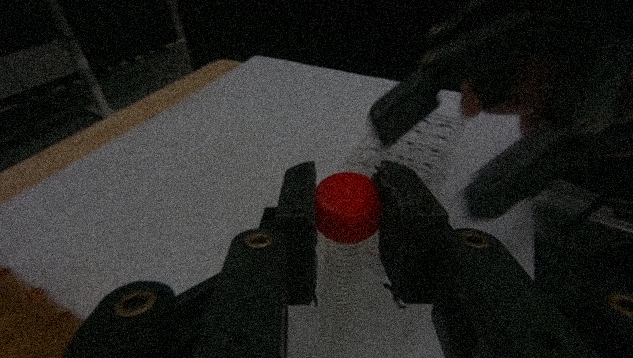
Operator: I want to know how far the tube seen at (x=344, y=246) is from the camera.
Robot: It's 92 mm away.
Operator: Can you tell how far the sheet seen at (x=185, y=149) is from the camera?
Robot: Depth: 413 mm.
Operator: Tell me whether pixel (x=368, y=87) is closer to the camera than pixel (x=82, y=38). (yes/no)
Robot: Yes
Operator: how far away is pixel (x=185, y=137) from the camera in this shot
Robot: Close to 432 mm.
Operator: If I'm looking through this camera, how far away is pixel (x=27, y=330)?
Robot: I'd say 207 mm.
